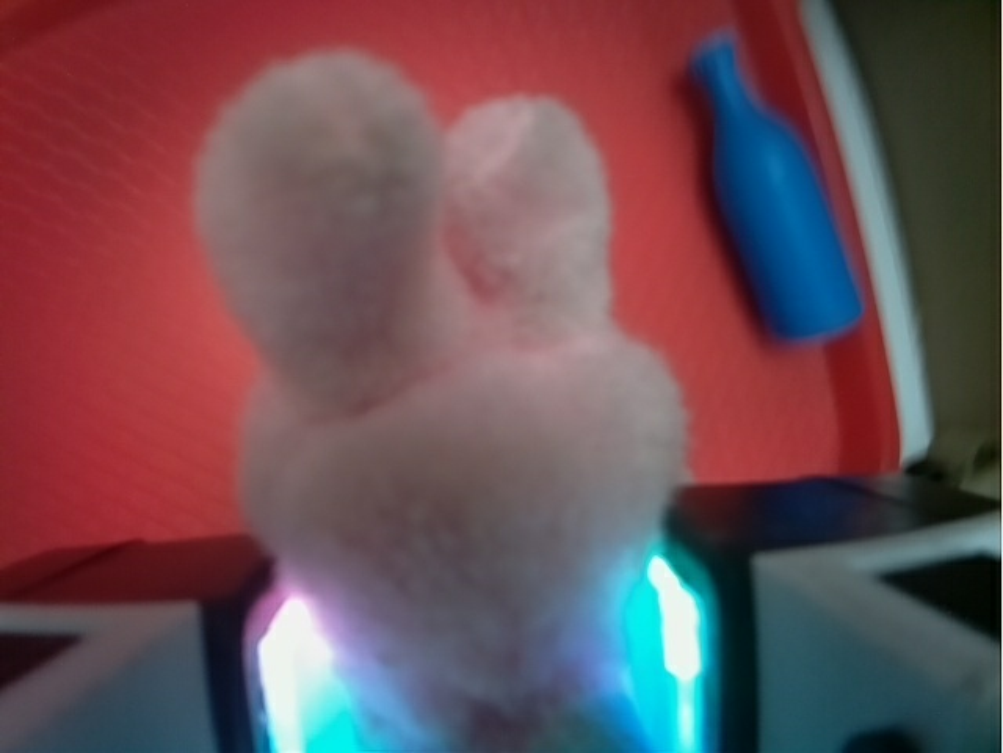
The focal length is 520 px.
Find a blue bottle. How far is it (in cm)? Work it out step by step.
Location: (776, 196)
Endpoints: (712, 39), (821, 341)
Apparent size = √((821 − 712)² + (341 − 39)²) = 321 px
Real size ≈ 12.1 cm
Distance from the camera = focal length × real size / apparent size = 520 × 12.1 / 321 = 19.6 cm
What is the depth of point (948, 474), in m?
0.215
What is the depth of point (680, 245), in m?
0.195
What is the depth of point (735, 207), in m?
0.190
